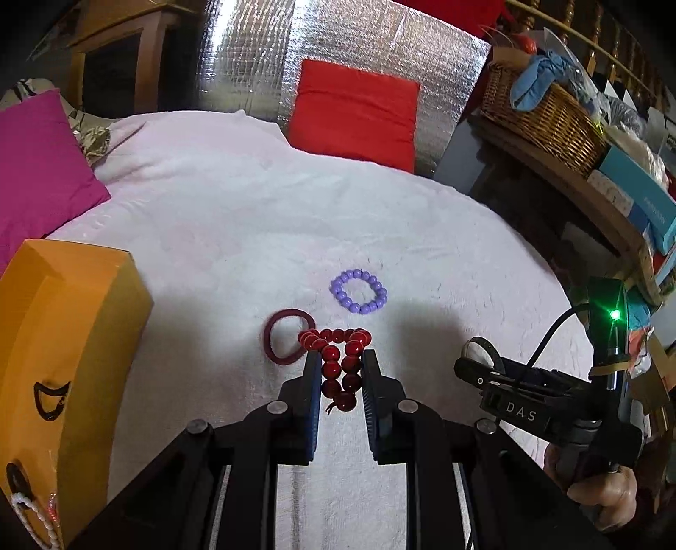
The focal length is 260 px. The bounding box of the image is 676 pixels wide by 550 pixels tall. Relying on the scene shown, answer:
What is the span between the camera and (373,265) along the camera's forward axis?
30.4cm

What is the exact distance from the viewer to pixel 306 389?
84 mm

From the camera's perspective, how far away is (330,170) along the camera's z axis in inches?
19.90

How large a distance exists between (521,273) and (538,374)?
33.1 cm

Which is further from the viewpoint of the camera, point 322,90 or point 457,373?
point 322,90

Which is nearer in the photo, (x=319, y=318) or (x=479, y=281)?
(x=319, y=318)

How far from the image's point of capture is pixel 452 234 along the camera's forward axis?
16.96 inches

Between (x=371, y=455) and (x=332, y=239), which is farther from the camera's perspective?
(x=332, y=239)

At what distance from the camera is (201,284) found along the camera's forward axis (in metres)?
0.23

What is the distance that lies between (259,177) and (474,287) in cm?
39.5

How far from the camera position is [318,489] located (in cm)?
13.1

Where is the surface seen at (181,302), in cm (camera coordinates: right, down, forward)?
(-14.5, 2.4, 21.0)

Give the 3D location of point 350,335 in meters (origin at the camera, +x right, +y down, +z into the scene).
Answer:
(0.006, 0.031, 0.131)

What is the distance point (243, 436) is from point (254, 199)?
1.162 feet

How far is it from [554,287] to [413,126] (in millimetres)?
650

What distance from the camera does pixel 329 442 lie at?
0.519 ft

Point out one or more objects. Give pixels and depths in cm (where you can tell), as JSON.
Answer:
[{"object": "white blanket", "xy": [253, 211], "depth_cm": 33.4}, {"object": "wicker basket", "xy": [545, 114]}, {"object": "dark maroon ring bangle", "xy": [283, 341]}, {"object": "red bead bracelet", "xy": [338, 364]}, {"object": "red cushion", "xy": [354, 110], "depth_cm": 67.6}, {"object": "magenta cushion", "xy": [37, 169]}]

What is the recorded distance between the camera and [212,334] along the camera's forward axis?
19.8cm
